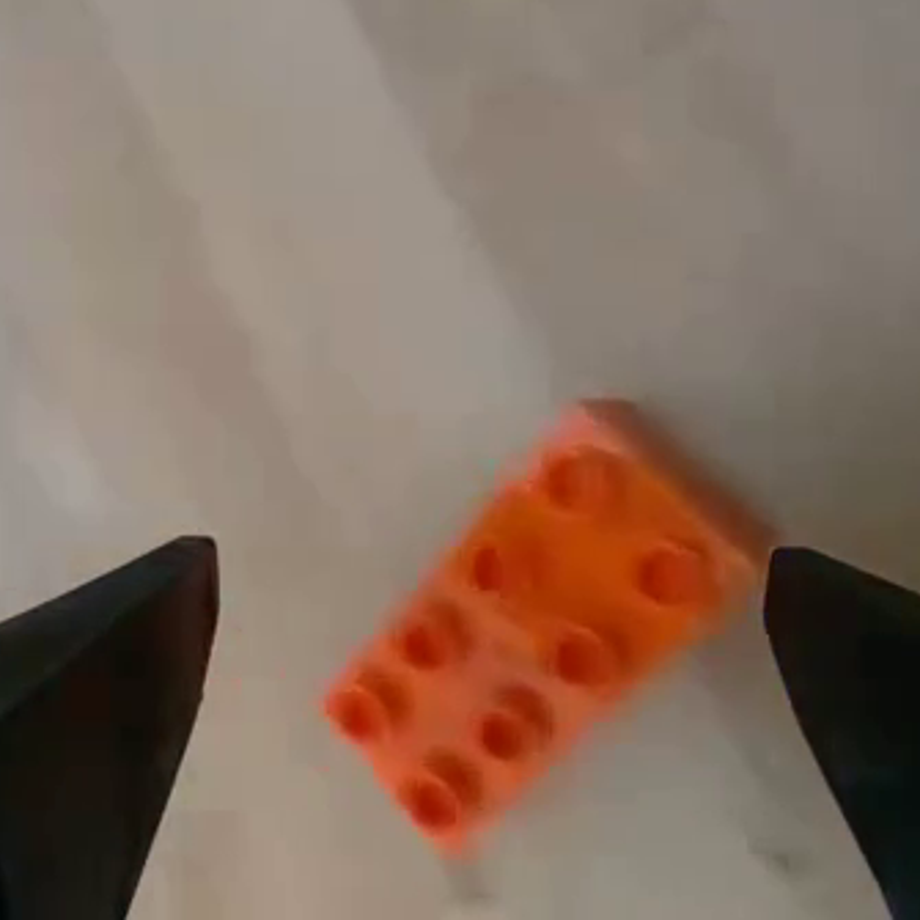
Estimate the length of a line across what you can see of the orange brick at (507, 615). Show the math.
Physical size ~ 3.2 cm
Edge pixels: (444, 555), (608, 713)
Apparent size = sqrt((608 - 444)**2 + (713 - 555)**2) = 228 px
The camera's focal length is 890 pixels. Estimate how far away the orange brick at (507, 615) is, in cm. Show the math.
Distance = focal length * physical size / apparent size = 890 * 3.2 / 228 = 12.5 cm
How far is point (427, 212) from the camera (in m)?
0.147
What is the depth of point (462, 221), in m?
0.144
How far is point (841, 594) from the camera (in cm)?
9.5
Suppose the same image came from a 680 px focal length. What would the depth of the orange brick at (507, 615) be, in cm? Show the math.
Distance = focal length * physical size / apparent size = 680 * 3.2 / 228 = 9.5 cm
